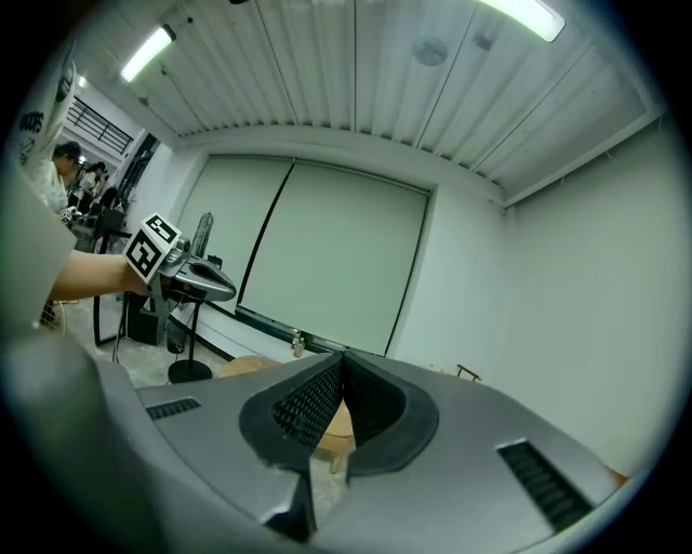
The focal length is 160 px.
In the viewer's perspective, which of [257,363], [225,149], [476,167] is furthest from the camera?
[225,149]

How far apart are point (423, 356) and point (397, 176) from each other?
197.8 centimetres

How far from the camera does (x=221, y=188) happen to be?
188.0 centimetres

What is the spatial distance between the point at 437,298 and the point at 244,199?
2546 mm

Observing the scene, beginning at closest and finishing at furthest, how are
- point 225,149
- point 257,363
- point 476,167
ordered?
1. point 257,363
2. point 476,167
3. point 225,149

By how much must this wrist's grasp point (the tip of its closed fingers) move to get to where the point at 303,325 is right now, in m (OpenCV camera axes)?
(-0.452, 0.497, 1.578)

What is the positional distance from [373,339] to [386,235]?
1.13 meters

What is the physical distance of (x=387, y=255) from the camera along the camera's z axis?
5.649ft

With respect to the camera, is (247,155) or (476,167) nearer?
(476,167)

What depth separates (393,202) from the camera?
5.804 feet

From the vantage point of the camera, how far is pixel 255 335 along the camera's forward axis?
1.65 metres

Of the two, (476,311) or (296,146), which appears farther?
(296,146)

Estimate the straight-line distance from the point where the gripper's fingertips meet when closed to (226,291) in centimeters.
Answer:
22.9

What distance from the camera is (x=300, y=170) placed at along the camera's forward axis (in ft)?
6.03

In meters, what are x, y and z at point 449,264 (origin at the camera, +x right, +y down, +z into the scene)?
(1.034, -0.095, 1.480)

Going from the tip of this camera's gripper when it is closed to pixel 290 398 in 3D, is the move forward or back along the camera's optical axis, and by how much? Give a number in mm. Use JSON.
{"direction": "back", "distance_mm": 48}

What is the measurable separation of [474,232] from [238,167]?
10.571ft

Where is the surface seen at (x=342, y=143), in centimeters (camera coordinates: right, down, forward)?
(-4.3, -149.5, 157.9)

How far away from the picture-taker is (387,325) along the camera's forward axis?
5.467 ft

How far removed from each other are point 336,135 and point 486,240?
2090 mm

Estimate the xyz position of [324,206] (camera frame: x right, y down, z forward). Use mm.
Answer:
(-241, -777, 1781)

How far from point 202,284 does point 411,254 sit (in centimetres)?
179.6

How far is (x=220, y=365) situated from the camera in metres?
1.38

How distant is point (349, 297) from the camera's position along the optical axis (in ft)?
5.57

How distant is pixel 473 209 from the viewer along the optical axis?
1.52m

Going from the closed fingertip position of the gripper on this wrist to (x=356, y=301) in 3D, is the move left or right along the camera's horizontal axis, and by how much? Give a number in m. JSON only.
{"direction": "right", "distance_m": 0.114}

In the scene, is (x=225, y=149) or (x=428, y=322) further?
(x=225, y=149)
